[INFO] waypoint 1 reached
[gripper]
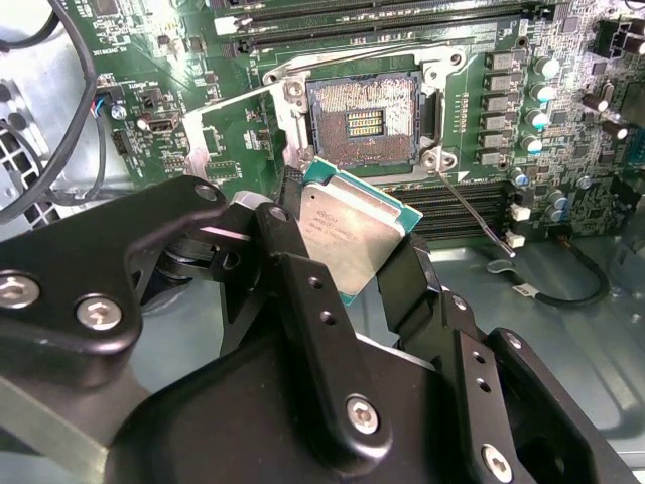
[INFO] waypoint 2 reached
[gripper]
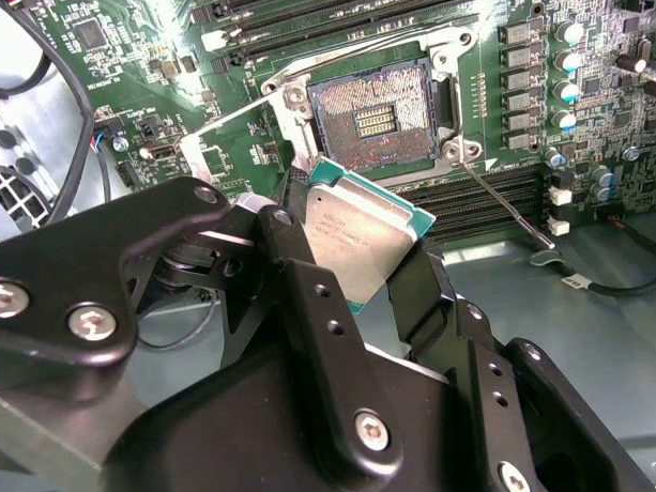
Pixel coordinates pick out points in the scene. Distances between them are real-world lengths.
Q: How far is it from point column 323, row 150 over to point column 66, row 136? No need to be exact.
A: About 15 centimetres apart.
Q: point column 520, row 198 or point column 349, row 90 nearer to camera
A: It's point column 349, row 90.
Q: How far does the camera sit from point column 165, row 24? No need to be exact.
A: Around 19 centimetres.
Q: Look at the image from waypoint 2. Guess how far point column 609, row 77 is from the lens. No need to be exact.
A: Its depth is about 20 centimetres.
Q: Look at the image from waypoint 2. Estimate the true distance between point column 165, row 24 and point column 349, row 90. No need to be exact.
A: My estimate is 9 centimetres.
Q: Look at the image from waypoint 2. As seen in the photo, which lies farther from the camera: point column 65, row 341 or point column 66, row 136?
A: That's point column 66, row 136.
